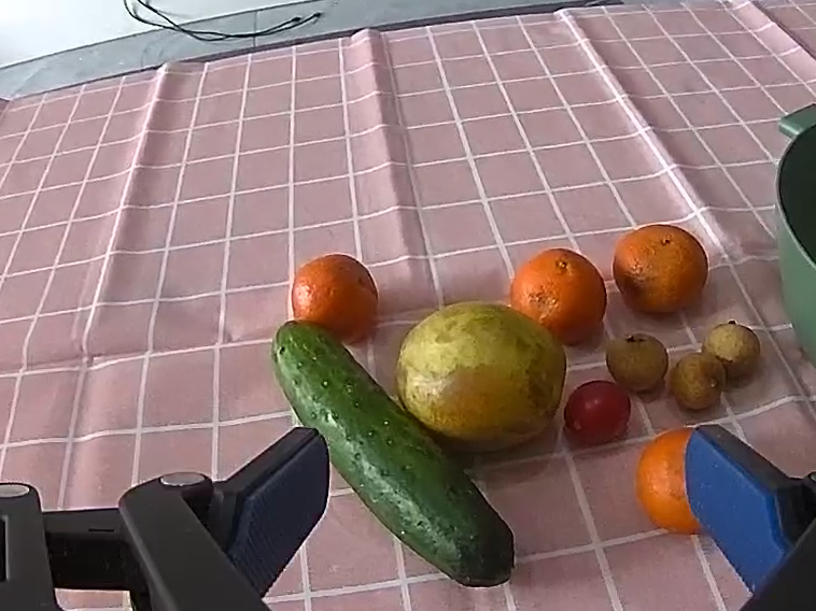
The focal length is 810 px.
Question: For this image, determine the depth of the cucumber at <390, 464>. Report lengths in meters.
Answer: 0.289 meters

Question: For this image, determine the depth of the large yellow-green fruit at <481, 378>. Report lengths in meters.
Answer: 0.302 meters

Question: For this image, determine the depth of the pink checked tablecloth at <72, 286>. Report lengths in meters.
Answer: 0.417 meters

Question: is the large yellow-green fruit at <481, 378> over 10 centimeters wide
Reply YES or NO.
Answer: NO

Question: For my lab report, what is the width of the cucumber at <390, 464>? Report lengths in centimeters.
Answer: 3.7 centimeters

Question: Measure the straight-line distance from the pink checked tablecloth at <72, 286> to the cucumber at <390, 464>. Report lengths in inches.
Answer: 9.8 inches

